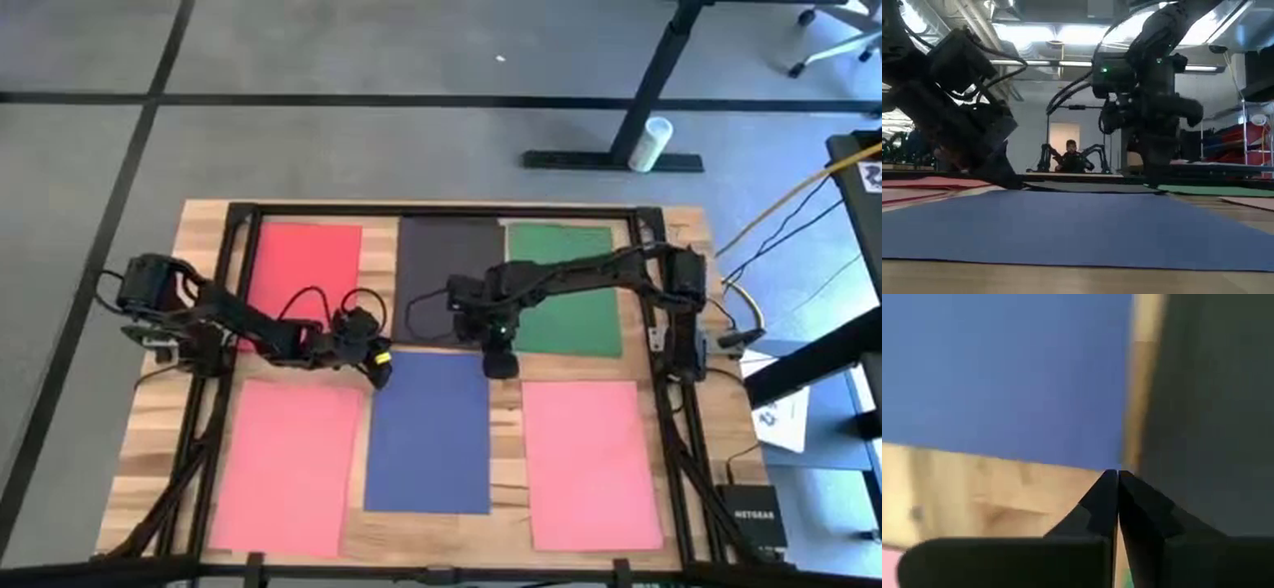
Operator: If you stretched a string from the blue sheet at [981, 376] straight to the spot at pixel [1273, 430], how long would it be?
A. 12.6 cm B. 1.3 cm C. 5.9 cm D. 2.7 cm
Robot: A. 12.6 cm
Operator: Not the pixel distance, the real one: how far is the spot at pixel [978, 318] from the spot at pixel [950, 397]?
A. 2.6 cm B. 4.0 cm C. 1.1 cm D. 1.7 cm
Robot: B. 4.0 cm
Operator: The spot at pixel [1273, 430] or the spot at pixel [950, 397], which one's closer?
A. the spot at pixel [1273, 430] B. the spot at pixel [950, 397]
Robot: A. the spot at pixel [1273, 430]
